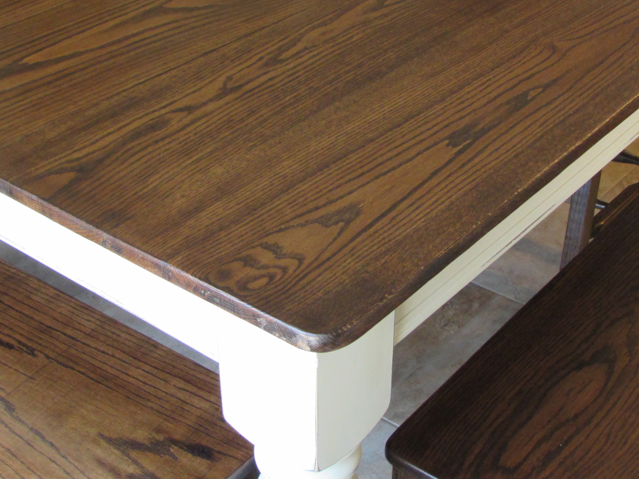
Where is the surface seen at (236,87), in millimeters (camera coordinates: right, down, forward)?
(-96, -176, 1061)

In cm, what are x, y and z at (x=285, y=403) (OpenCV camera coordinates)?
(-3, 15, 84)

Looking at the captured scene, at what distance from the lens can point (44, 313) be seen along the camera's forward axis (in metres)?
1.18

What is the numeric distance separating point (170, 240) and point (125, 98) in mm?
291

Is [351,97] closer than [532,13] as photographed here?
Yes

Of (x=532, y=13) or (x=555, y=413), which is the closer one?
(x=555, y=413)

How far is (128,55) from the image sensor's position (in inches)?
44.5

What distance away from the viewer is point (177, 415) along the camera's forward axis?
3.39ft

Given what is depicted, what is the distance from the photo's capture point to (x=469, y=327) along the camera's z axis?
192cm

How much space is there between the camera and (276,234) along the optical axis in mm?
819

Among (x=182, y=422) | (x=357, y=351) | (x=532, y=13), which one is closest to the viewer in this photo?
(x=357, y=351)

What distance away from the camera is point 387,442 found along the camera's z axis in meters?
1.02

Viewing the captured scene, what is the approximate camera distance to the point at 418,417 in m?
1.06

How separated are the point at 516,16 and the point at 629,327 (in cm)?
43

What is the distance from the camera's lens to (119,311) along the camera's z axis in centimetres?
194

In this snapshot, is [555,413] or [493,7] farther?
[493,7]

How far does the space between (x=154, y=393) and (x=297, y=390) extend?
0.30m

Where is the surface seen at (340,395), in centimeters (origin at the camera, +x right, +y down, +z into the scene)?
(2, 14, 84)

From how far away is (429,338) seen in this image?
1.89 m

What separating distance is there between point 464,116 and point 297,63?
9.0 inches

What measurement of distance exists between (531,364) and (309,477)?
344mm

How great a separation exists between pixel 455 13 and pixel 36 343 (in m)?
0.69

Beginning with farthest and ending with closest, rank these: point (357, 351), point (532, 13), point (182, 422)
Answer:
point (532, 13), point (182, 422), point (357, 351)
